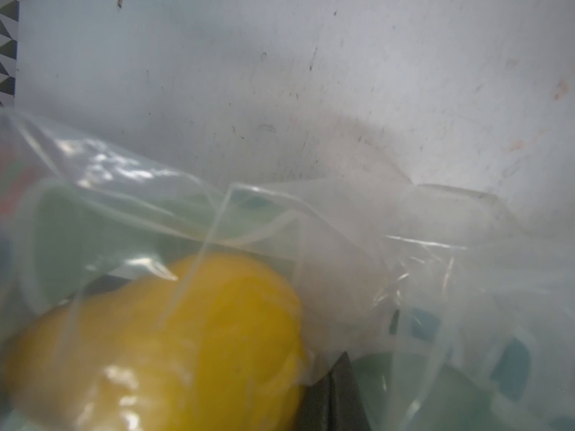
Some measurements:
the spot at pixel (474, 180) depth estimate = 7cm.
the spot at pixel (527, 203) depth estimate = 6cm.
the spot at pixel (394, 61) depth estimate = 8cm.
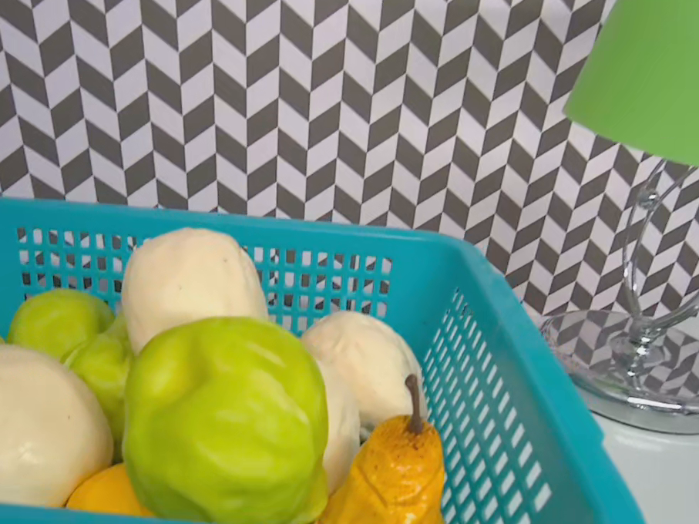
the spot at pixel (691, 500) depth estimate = 32cm.
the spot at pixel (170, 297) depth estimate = 22cm.
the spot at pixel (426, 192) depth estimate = 49cm.
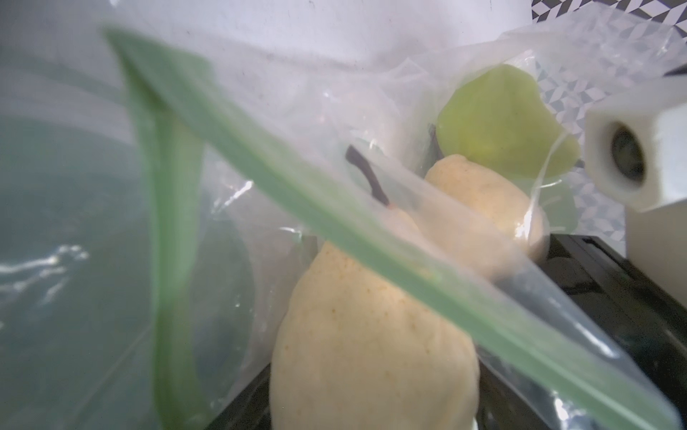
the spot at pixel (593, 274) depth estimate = 11cm.
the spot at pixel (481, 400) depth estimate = 8cm.
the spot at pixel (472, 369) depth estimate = 7cm.
